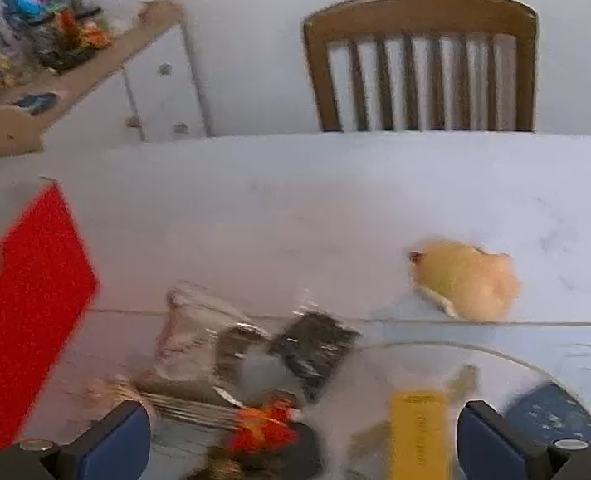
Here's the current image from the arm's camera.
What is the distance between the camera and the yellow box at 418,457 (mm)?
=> about 300 millimetres
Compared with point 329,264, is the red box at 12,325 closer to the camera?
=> yes
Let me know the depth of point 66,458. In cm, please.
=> about 9.1 centimetres
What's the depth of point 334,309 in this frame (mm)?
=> about 456 millimetres
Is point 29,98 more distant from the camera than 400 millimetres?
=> yes
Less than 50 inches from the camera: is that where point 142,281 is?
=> yes
